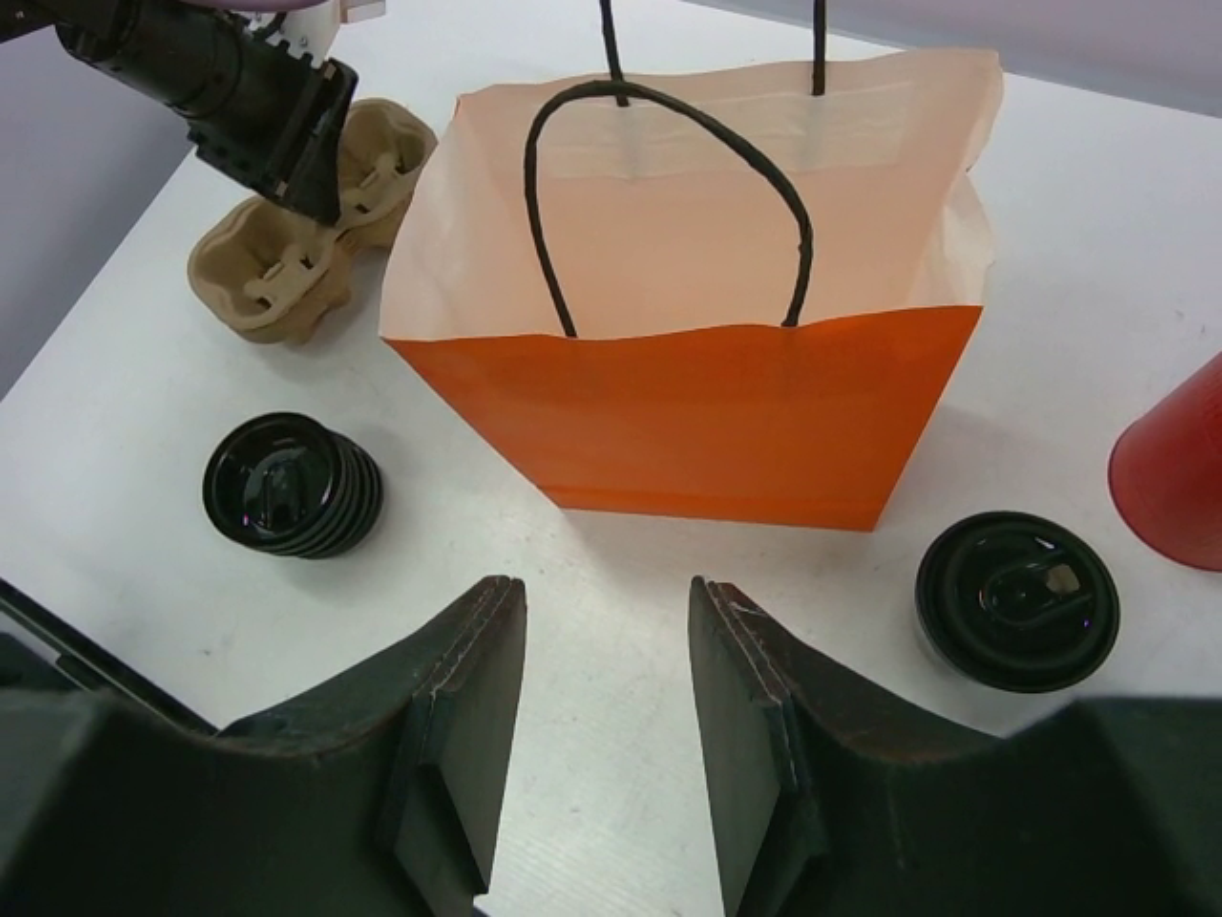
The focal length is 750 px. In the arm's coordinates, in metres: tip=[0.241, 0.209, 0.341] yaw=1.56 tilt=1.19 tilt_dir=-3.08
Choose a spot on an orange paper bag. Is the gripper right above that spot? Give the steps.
Orange paper bag: at (739, 377)
Where the gripper would land: (697, 652)
Gap right in the picture ≈ 0.033 m
Gap up in the picture ≈ 0.084 m
Picture right, in the arm's axes = (cos(yaw), sin(yaw)) = (cos(1.56), sin(1.56)) = (0.011, 1.000)
Picture up, in the arm's axes = (-sin(yaw), cos(yaw)) = (-1.000, 0.011)
Move = gap right × picture right + gap up × picture up = 0.033 × (0.011, 1.000) + 0.084 × (-1.000, 0.011) = (-0.084, 0.034) m
Target = tip + move = (0.241, 0.209) + (-0.084, 0.034) = (0.157, 0.243) m
Length of the move = √((-0.084)² + 0.034²) = 0.091 m
Lined up (within 0.02 m)? 0.091 ≥ 0.02, so no
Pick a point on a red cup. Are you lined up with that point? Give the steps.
Red cup: at (1165, 476)
Where the gripper would land: (697, 652)
Gap right in the picture ≈ 0.260 m
Gap up in the picture ≈ 0.086 m
Picture right, in the arm's axes = (cos(yaw), sin(yaw)) = (cos(1.56), sin(1.56)) = (0.011, 1.000)
Picture up, in the arm's axes = (-sin(yaw), cos(yaw)) = (-1.000, 0.011)
Move = gap right × picture right + gap up × picture up = 0.260 × (0.011, 1.000) + 0.086 × (-1.000, 0.011) = (-0.083, 0.261) m
Target = tip + move = (0.241, 0.209) + (-0.083, 0.261) = (0.158, 0.470) m
Length of the move = √((-0.083)² + 0.261²) = 0.274 m
Lined up (within 0.02 m)? 0.274 ≥ 0.02, so no
